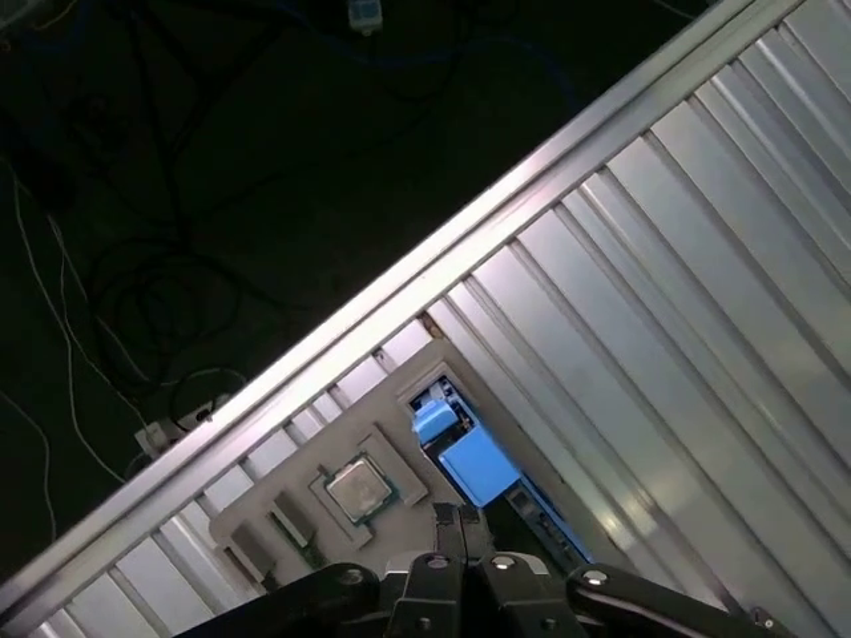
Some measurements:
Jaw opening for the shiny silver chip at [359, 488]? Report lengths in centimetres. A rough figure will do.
3 cm or so.
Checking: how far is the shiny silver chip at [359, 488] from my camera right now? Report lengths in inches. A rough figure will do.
That's 13 in.
